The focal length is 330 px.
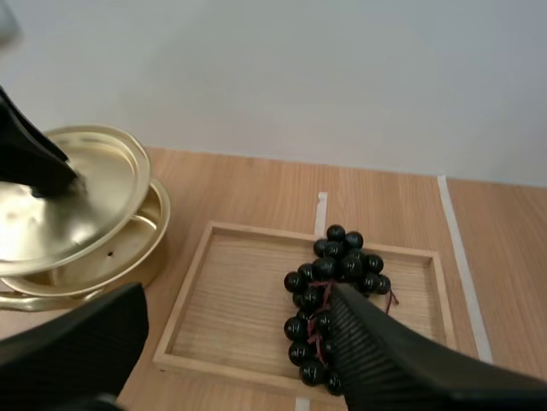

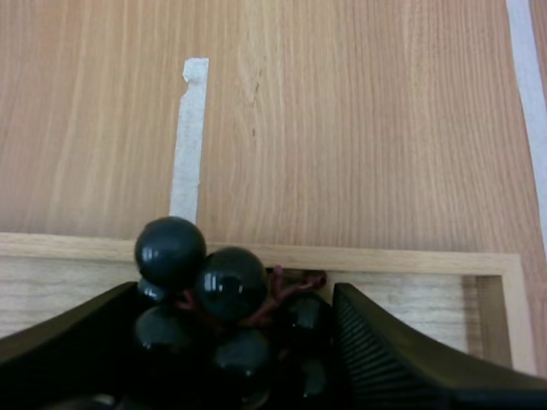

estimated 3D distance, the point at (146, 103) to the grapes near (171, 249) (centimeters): 9.1
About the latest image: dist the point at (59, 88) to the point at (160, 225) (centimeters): 10.8
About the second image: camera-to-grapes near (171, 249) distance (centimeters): 8.8
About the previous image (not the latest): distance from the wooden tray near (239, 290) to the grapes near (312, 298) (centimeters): 8.4
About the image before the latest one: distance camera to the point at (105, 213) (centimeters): 27.8
